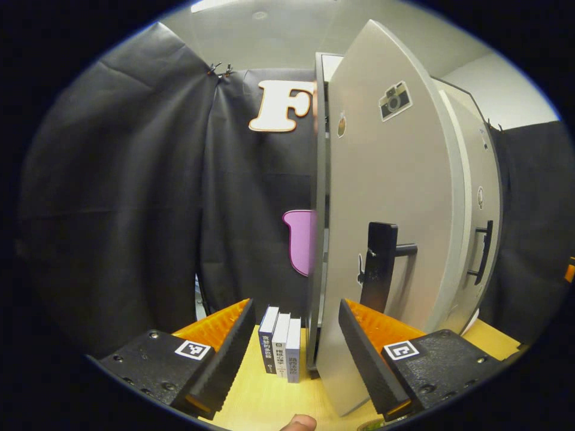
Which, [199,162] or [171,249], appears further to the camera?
[199,162]

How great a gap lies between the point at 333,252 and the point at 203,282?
57.2 centimetres

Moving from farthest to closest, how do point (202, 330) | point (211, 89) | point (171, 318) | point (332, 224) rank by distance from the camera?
1. point (211, 89)
2. point (171, 318)
3. point (332, 224)
4. point (202, 330)

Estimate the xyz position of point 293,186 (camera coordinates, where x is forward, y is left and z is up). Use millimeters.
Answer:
(674, -22, 118)

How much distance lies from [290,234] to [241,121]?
53.8 cm

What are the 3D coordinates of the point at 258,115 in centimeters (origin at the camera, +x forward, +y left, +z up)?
(64.2, 11.8, 43.6)

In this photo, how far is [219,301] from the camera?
665 mm

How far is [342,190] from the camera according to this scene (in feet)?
0.90

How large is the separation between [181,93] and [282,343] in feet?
2.92

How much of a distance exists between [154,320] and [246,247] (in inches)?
17.77

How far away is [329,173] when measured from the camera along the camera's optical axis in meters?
0.32

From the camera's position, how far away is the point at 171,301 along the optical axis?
447mm

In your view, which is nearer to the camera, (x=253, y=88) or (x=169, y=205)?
(x=169, y=205)

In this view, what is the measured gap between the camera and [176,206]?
20.00 inches

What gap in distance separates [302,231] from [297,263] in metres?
0.14

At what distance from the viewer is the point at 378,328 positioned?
86 millimetres

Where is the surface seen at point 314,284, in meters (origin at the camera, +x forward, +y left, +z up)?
(0.329, -0.049, -0.143)

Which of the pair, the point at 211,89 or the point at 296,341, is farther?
the point at 211,89

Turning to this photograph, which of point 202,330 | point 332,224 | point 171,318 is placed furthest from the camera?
point 171,318

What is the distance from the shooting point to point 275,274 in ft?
2.33

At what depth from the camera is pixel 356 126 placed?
22.8 cm

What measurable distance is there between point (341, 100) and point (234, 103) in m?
0.59

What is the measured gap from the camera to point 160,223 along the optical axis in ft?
1.44
